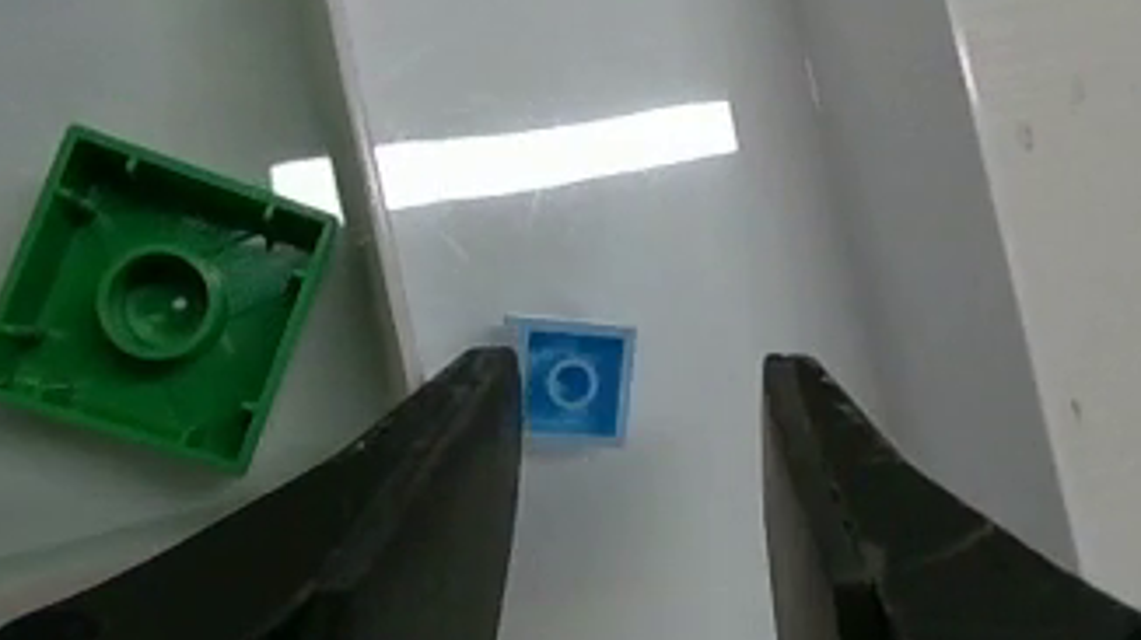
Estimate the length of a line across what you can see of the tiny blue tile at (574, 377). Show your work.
Real span: about 1.5 cm
Endpoints: (574, 323), (574, 438)
Span in pixels = 438 - 323 = 115 px
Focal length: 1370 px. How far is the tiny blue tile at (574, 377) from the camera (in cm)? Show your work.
Distance from the camera = focal length * real span / span in pixels = 1370 * 1.5 / 115 = 17.9 cm
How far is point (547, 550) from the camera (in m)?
0.19
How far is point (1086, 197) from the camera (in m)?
0.22
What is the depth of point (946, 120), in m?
0.20
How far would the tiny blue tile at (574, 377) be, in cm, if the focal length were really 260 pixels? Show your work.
Distance from the camera = focal length * real span / span in pixels = 260 * 1.5 / 115 = 3.4 cm
